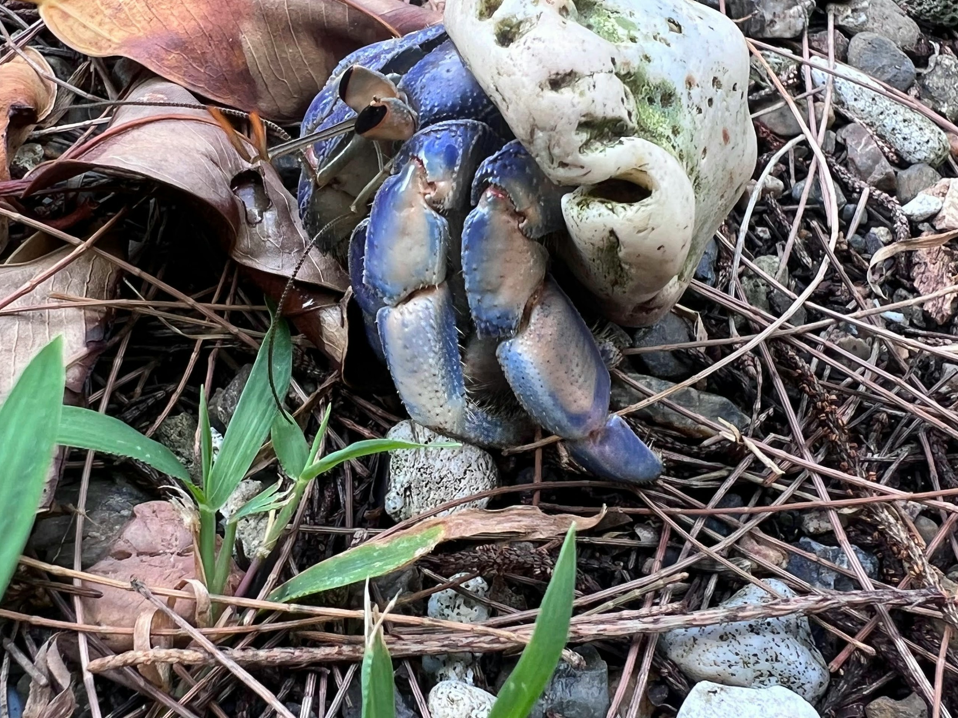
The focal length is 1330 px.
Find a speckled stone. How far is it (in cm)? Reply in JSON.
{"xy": [753, 649], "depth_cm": 17.8}
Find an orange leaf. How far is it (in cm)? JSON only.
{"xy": [209, 3], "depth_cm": 21.5}
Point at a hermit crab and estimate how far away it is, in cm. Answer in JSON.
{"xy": [528, 192], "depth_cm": 18.2}
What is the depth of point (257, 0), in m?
0.215
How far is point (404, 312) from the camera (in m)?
0.181
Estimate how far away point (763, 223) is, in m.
0.243
